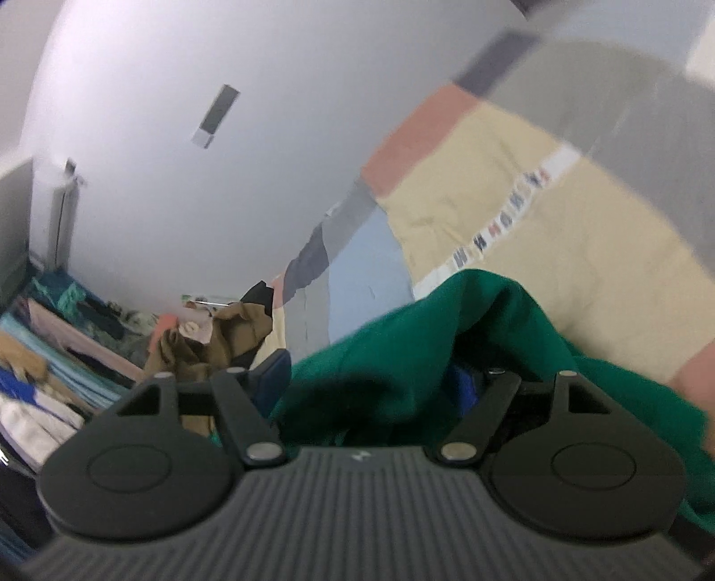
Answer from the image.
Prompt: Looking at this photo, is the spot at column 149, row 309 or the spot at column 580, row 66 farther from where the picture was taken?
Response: The spot at column 149, row 309

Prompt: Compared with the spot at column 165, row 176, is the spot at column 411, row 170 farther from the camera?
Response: No

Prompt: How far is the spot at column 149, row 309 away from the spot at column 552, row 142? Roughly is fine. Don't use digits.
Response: Two hundred seventy-one centimetres

